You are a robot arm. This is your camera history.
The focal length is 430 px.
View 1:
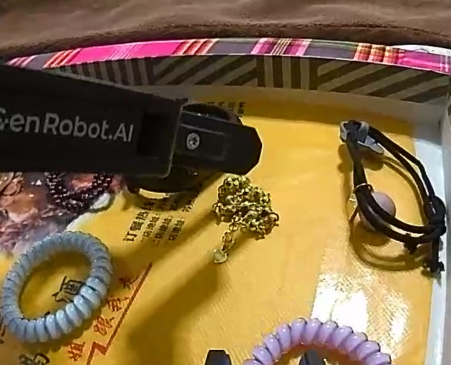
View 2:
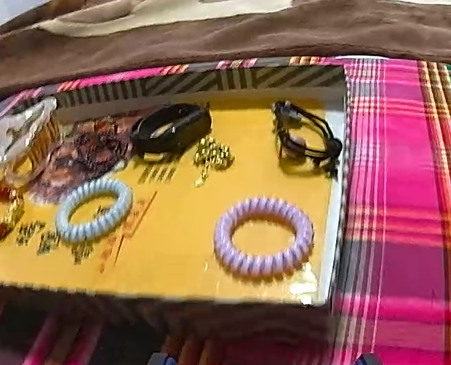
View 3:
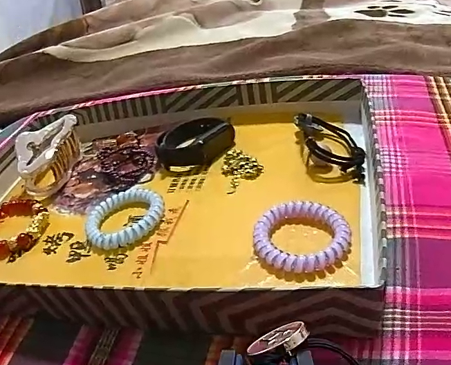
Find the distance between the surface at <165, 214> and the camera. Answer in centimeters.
About 27.6 cm.
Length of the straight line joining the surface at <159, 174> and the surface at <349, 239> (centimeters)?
About 16.0 cm.
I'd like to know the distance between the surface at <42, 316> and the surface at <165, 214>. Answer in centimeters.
About 10.3 cm.
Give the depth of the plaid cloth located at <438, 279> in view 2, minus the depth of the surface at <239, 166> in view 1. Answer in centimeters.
2.7 cm.
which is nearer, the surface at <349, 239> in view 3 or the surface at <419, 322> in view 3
The surface at <419, 322> in view 3.
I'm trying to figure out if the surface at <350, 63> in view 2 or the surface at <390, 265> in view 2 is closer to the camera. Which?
The surface at <390, 265> in view 2.
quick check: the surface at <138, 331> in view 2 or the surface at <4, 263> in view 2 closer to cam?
The surface at <138, 331> in view 2.
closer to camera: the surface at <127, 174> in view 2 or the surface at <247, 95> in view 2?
The surface at <127, 174> in view 2.
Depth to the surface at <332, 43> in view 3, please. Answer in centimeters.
About 71.3 cm.
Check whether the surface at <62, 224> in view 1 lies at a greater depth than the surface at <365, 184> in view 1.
Yes.
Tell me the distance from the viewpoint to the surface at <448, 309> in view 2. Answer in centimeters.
About 17.2 cm.
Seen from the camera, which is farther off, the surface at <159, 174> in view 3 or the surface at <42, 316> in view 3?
The surface at <159, 174> in view 3.
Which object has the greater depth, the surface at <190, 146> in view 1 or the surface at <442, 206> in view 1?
The surface at <442, 206> in view 1.
